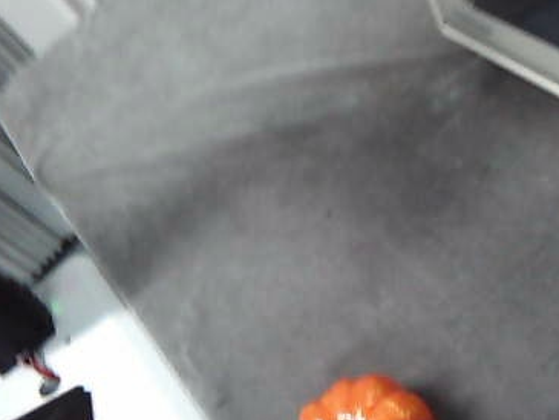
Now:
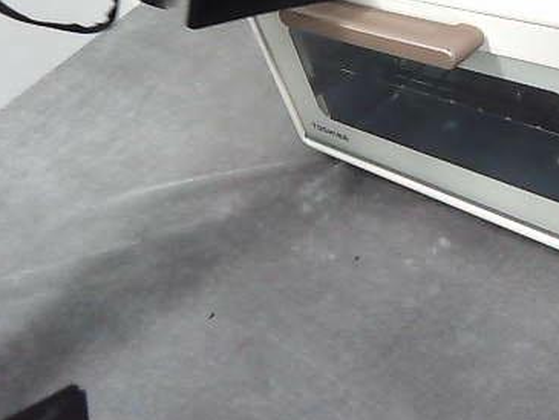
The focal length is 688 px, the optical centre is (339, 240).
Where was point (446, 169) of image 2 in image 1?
out of view
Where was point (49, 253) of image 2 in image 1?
[179, 131]
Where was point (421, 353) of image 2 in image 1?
[545, 284]
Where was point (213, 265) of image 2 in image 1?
[334, 161]
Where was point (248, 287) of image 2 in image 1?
[368, 189]
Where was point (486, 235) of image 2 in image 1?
out of view
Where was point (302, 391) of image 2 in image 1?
[412, 307]
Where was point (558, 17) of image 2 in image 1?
out of view
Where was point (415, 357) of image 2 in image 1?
[537, 288]
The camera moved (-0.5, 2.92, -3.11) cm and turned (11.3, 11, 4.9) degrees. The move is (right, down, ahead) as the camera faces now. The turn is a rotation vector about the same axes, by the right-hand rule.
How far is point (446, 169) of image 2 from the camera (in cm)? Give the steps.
Same point in image 1: out of view, so can't triangulate
Depth by eye: about 49.1 cm
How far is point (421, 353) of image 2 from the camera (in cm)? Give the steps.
Same point in image 1: (545, 284)
Lens distortion: small
Without the rotation = (545, 284) rotated by (-11.3, -11, -4.9) degrees = (420, 407)
Disparity in y = 407 - 353 = 54 px
Pixels from centre = 407 - 240 = 167 px
Depth = (focal length * move down - pixels from centre * move ahead) / disparity = (688 * 2.92 - 167 * (-3.11)) / 54 = (2008.96 - (-519.37)) / 54 = 2528.33 / 54 = 46.8 cm
